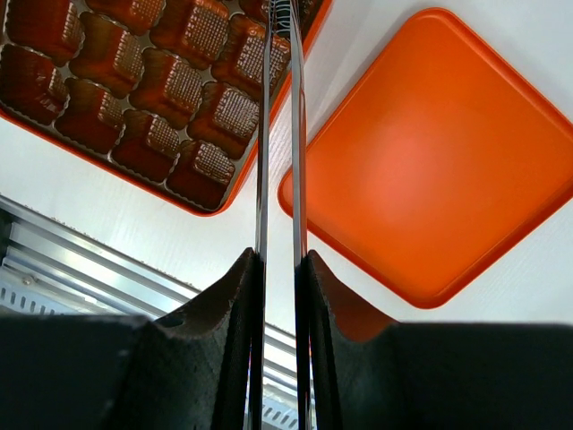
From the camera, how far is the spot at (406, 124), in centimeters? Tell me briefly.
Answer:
The camera sees the spot at (406, 124) at a depth of 26.6 centimeters.
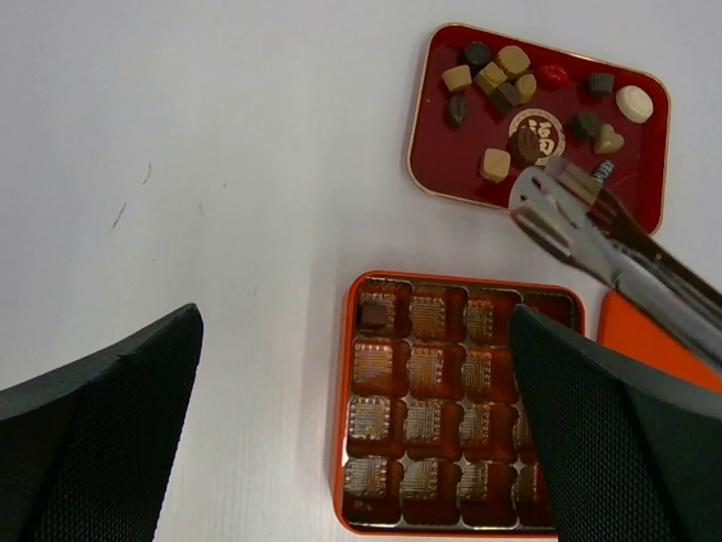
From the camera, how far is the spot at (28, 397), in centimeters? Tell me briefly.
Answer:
The camera sees the spot at (28, 397) at a depth of 8.5 centimeters.
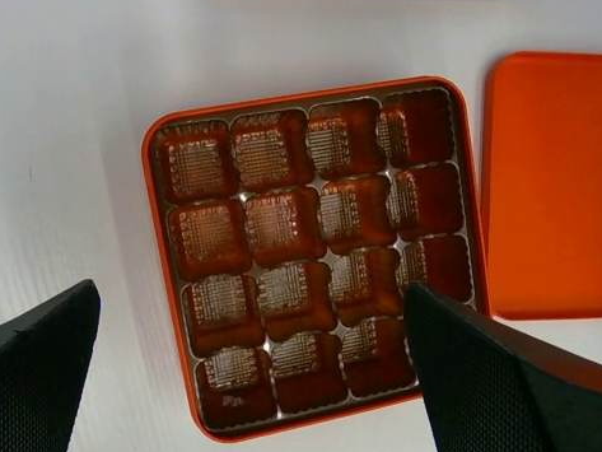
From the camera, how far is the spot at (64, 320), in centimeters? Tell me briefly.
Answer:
The camera sees the spot at (64, 320) at a depth of 11.9 centimeters.
